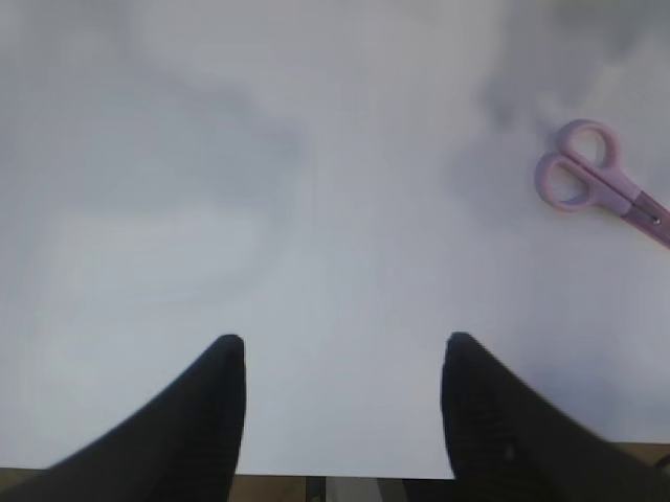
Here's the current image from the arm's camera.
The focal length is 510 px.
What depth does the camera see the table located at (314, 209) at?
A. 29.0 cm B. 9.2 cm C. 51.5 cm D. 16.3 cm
A. 29.0 cm
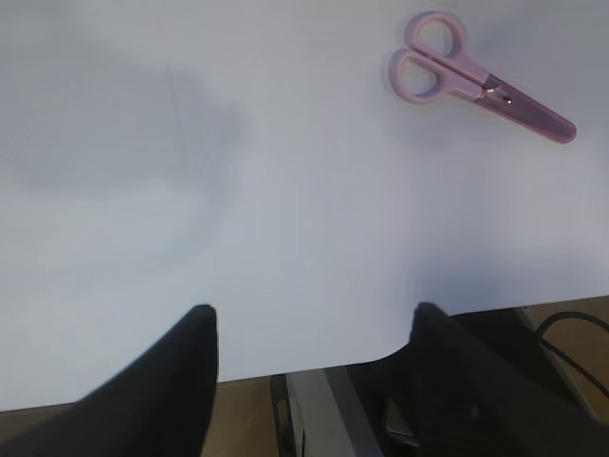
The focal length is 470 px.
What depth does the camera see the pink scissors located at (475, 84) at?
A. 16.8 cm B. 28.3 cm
B. 28.3 cm
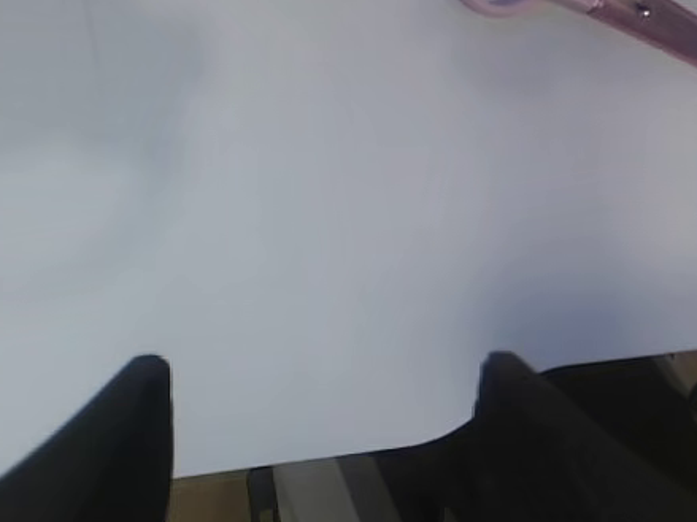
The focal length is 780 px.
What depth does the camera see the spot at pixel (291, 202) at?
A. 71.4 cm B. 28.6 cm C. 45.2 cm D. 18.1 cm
B. 28.6 cm
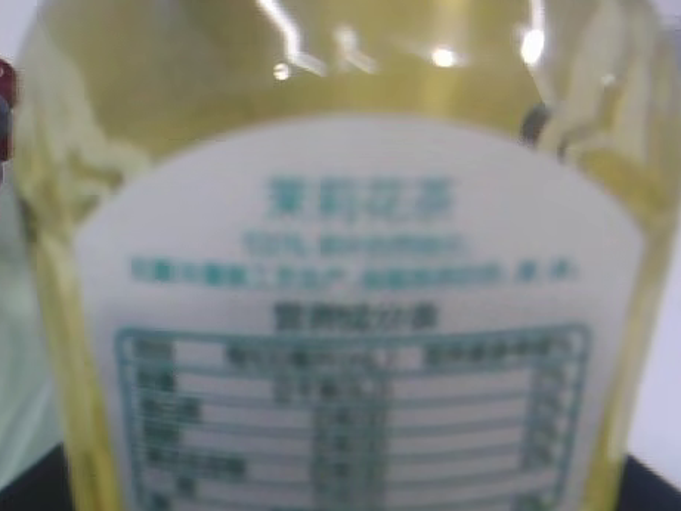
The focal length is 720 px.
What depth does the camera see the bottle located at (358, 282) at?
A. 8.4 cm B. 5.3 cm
B. 5.3 cm
